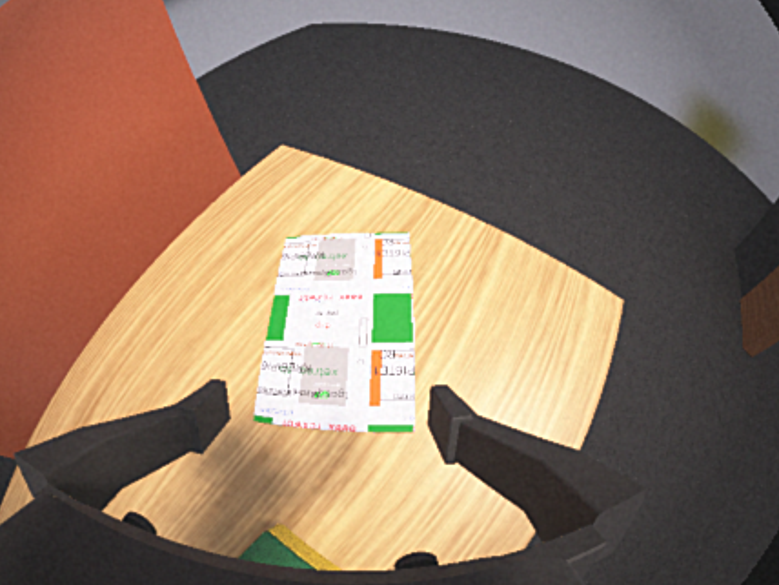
Q1. Determine the axial distance between the fingertips and the book at pixel (x=341, y=336). Answer in cm. Round it. Leave out the unit.
A1. 16

Q2. Would the gripper have to move left or right to meet the point at (x=308, y=296)?
A2. left

Q3. how far ahead along the gripper direction is the point at (x=586, y=328)
Answer in cm. Round it. Leave out the unit.
A3. 14

Q4. How far left or right of the fingertips is the point at (x=586, y=328) in cm? Round it. Leave out the unit. Use signs: + is right.
A4. 24

